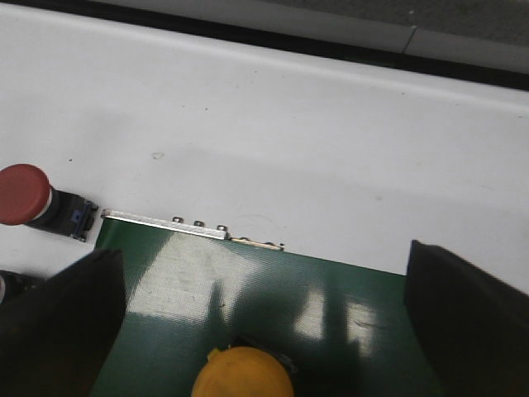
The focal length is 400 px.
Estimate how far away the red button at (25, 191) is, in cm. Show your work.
Real span ≈ 3.5 cm
Opposite edges: (25, 164), (25, 222)
Span in pixels = 222 - 164 = 58 px
Distance = focal length · real span / span in pixels = 400 · 3.5 / 58 = 24.1 cm
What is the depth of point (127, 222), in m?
0.24
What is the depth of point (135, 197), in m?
0.32
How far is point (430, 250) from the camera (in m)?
0.10
